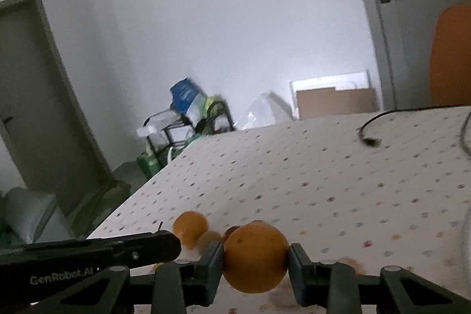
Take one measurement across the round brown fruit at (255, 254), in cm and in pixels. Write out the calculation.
True size: about 3.3 cm
Edge pixels: (254, 293), (256, 221)
Size in pixels = sqrt((256 - 254)^2 + (293 - 221)^2) = 72 px
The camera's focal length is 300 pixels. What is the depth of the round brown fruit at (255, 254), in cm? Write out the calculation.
Depth = focal length * true size / size in pixels = 300 * 3.3 / 72 = 13.8 cm
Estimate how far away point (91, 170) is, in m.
2.46
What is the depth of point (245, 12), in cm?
155.0
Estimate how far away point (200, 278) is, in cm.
9.7
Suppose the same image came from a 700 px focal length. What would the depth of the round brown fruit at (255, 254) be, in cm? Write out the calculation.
Depth = focal length * true size / size in pixels = 700 * 3.3 / 72 = 32.1 cm
